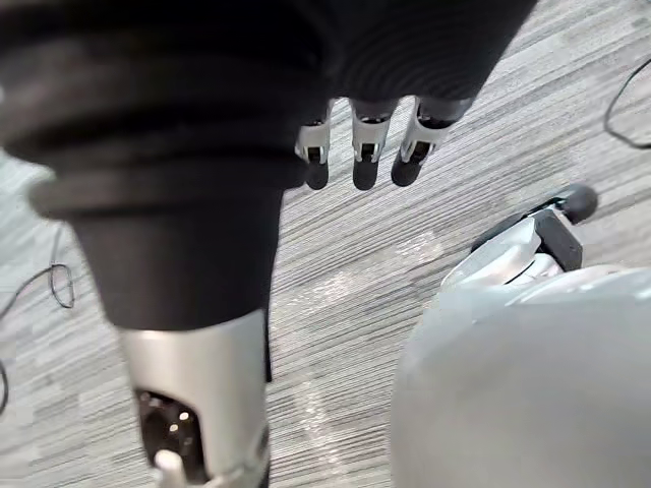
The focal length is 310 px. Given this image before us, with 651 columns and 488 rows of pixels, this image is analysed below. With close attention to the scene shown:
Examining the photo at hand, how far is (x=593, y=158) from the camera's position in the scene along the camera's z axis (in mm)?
483

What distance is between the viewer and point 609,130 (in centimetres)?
48.1

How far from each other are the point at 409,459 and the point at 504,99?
2.066 feet

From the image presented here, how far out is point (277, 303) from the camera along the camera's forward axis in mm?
644

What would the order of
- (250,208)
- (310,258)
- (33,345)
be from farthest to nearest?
(33,345), (310,258), (250,208)

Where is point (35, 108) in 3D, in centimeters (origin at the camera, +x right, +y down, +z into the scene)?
(-3.6, -1.9, 3.9)

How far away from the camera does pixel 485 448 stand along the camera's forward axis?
12.5cm

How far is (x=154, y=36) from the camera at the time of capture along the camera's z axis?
0.122 feet

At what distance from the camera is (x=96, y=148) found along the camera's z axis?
4.1 cm

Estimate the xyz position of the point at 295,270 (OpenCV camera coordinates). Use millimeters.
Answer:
(-45, 33, 643)

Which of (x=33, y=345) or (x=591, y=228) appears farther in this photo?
(x=33, y=345)

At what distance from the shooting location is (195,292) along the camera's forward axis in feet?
0.161

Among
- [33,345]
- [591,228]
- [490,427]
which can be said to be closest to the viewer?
[490,427]

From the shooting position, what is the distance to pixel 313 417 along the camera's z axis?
563 mm

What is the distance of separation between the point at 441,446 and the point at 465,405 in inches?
0.88

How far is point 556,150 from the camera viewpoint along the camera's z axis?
50.5 centimetres

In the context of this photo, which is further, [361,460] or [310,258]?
[310,258]

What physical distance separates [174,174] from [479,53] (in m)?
0.065

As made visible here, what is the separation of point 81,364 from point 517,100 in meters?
1.187

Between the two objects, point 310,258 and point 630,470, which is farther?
point 310,258

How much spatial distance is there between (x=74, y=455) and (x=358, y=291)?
847 millimetres

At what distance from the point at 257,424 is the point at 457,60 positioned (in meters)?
0.086

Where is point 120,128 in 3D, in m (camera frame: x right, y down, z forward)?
(-0.026, -0.017, 0.040)
